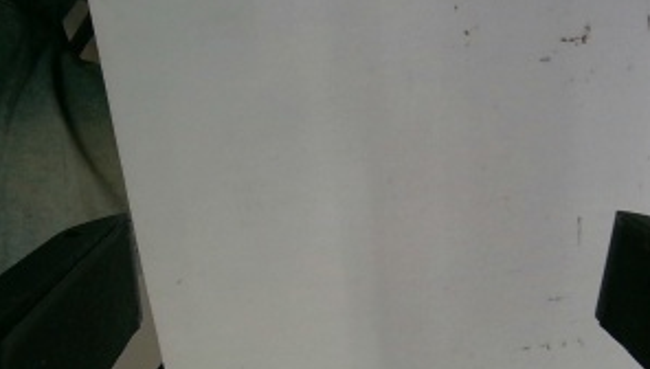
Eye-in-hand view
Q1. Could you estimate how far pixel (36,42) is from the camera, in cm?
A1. About 41.0 centimeters.

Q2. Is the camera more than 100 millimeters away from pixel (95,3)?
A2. yes

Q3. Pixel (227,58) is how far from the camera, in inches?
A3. I'd estimate 9.7 inches.

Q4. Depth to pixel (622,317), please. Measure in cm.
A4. Roughly 8.9 centimeters from the viewpoint.

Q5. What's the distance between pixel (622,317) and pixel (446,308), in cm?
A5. Roughly 17.8 centimeters.

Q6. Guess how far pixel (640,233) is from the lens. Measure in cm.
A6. 8.4 centimeters, roughly.

